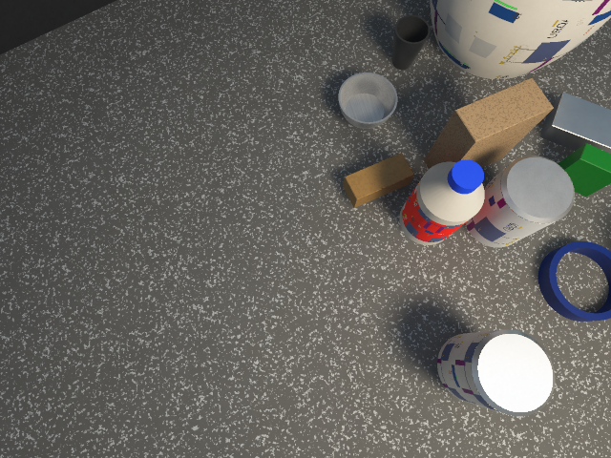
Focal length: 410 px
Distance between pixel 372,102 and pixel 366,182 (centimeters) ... 13.2 cm
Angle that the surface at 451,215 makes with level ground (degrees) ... 54 degrees
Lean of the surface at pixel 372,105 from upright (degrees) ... 90 degrees
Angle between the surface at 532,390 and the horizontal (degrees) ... 0 degrees
